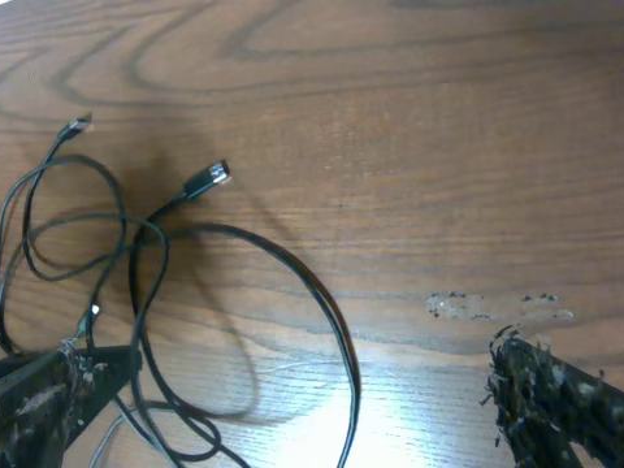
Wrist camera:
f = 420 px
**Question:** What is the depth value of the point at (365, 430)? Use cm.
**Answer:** 30.2 centimetres

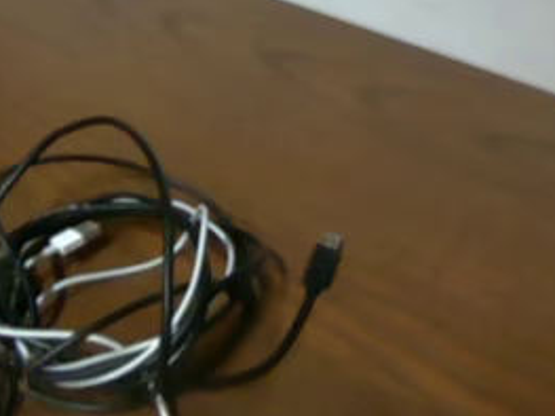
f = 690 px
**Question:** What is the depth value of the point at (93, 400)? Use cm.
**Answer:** 34.3 centimetres

